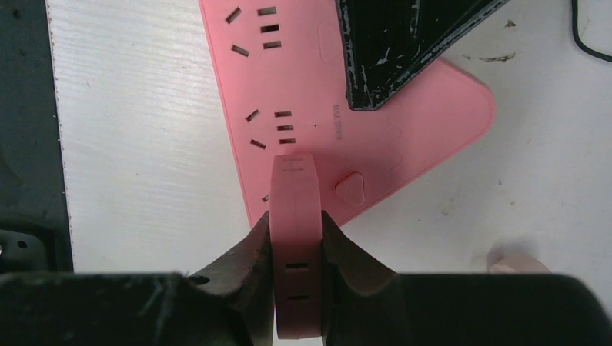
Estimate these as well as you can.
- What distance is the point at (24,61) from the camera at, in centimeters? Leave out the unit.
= 17.9
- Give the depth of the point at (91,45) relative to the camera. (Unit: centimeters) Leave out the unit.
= 17.3
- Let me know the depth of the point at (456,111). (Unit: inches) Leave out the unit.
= 5.9
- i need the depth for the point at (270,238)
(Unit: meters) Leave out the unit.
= 0.108
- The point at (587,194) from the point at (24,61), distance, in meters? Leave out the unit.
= 0.330
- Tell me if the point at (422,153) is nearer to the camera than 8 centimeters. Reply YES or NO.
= NO
